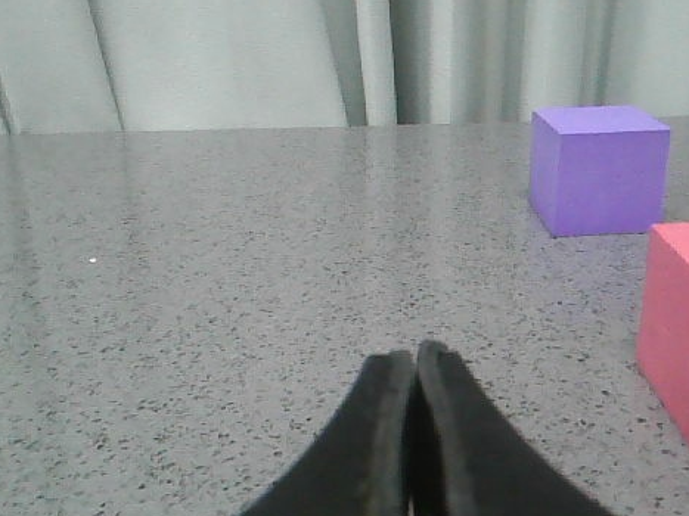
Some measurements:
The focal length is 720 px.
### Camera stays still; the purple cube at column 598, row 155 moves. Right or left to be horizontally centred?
Left.

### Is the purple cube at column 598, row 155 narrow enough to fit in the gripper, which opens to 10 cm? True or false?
True.

